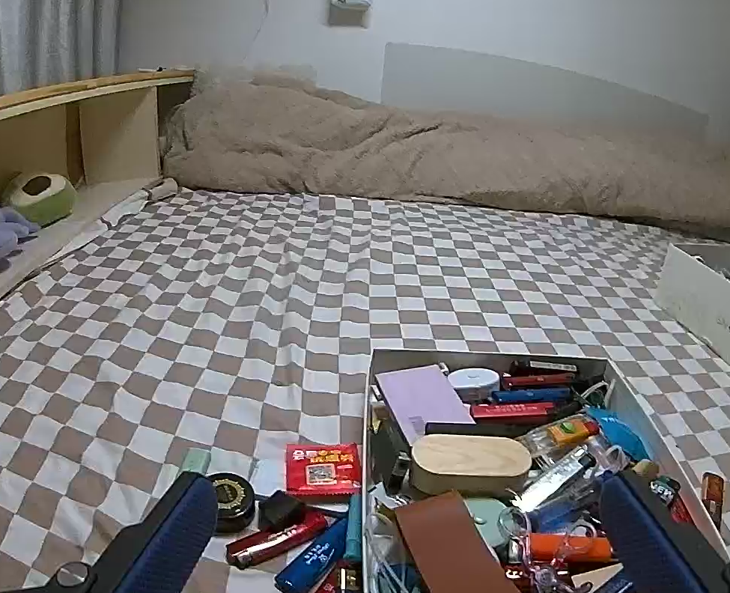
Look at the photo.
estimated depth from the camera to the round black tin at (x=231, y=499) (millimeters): 315
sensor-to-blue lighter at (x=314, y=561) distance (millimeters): 284
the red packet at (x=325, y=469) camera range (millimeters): 361
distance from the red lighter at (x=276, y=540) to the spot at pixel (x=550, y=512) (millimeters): 201
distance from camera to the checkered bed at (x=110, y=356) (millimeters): 483
